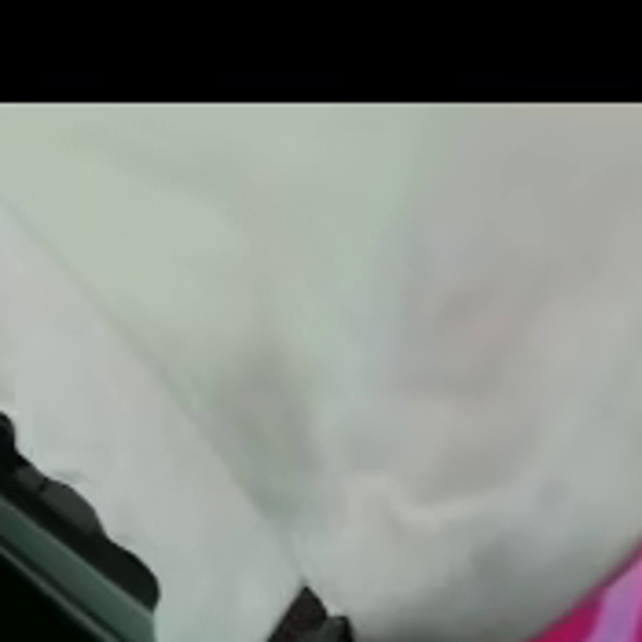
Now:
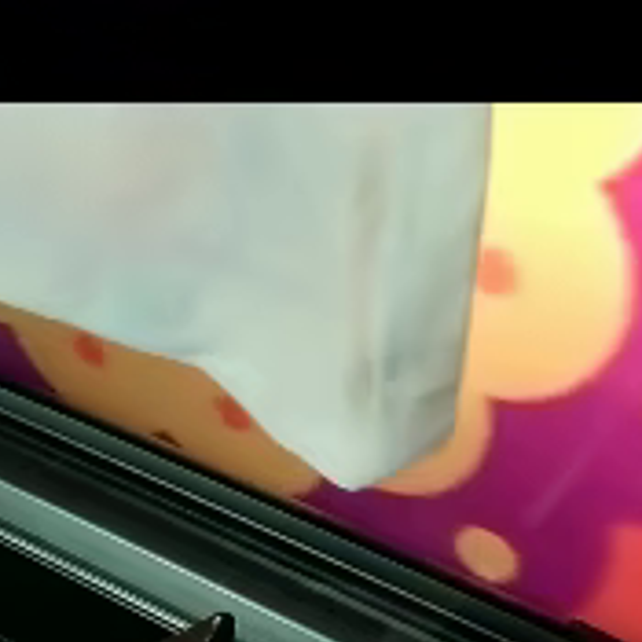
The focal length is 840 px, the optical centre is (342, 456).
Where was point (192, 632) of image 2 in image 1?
on the gripper
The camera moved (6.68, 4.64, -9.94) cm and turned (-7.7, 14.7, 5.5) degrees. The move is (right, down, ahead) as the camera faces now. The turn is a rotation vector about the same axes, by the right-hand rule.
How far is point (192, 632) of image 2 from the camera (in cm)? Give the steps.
Same point in image 1: it moves with the camera, so can't triangulate
Depth ≈ 17.9 cm
